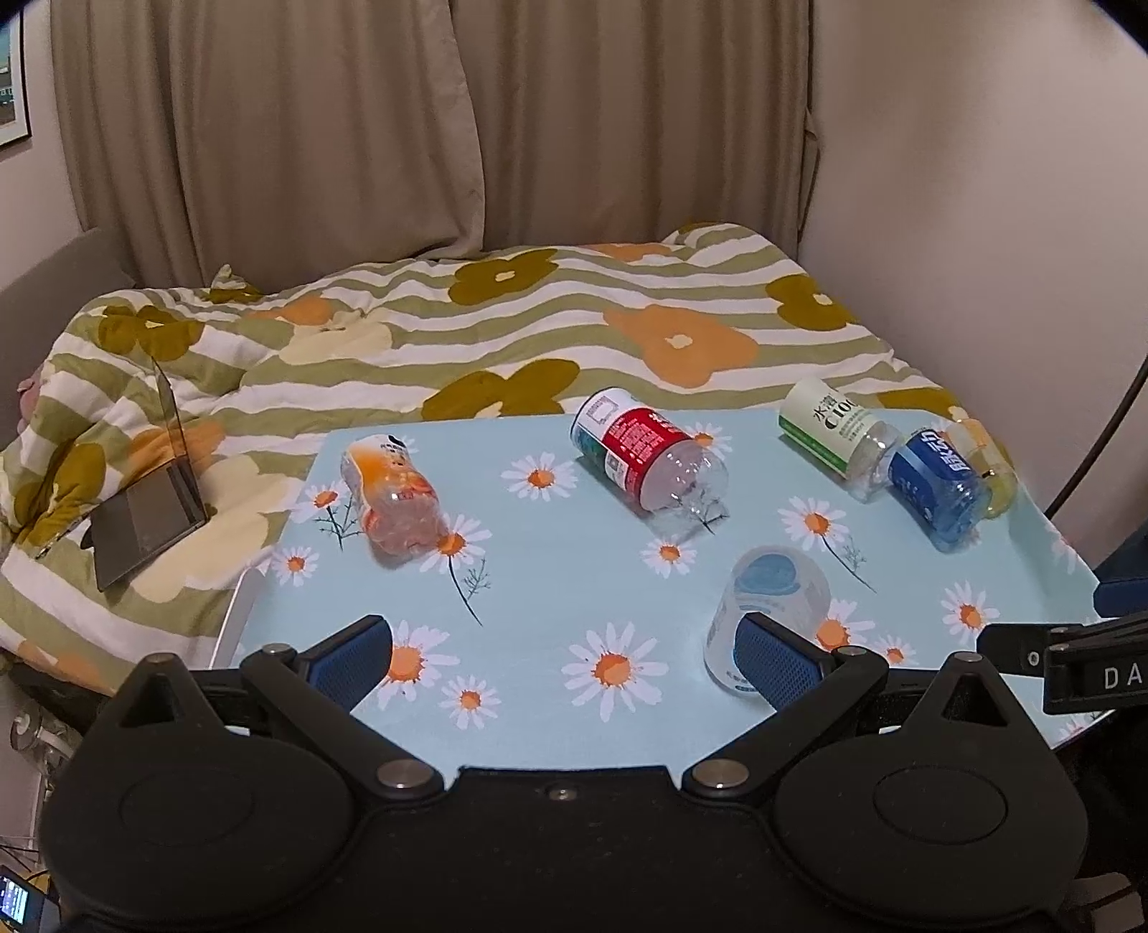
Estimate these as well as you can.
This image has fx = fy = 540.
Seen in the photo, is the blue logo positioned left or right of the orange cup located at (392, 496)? Right.
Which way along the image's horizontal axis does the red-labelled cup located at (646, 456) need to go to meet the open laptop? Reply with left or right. Left.
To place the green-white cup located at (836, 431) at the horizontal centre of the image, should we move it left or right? Left.
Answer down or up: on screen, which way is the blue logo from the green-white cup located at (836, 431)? Down.
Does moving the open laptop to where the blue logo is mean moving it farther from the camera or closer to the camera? Closer.
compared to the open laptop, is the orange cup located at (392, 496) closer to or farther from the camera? Closer.
